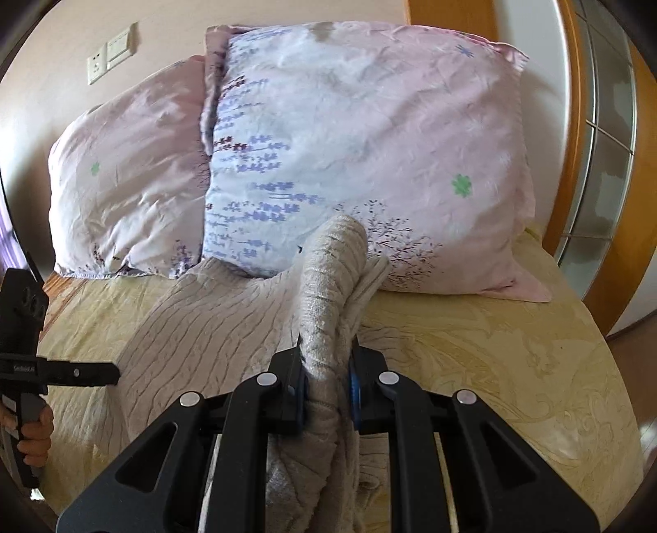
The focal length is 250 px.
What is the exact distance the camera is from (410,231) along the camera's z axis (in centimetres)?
23.2

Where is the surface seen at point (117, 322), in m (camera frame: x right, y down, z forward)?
(-0.298, 0.080, 0.258)

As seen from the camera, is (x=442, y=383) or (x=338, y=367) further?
(x=442, y=383)

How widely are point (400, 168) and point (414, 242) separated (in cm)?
7.2

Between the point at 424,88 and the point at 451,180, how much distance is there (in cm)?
10.6

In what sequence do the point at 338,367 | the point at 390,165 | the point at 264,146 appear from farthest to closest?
the point at 264,146, the point at 390,165, the point at 338,367

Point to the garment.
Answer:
(214, 319)

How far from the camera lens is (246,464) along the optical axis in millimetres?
44

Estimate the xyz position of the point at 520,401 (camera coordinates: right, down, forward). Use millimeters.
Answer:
(179, 125, 157)

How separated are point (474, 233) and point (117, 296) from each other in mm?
498

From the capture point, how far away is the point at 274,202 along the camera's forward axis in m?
0.253

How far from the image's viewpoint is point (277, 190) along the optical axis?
0.248 metres

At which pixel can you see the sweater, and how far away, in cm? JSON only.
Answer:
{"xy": [329, 294], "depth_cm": 10.6}

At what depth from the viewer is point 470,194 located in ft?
0.712

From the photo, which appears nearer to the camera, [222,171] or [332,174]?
[332,174]

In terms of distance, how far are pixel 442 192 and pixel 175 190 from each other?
0.339 metres

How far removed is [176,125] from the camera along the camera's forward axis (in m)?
0.264

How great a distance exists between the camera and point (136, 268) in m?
0.322

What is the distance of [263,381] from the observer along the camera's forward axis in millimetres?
78
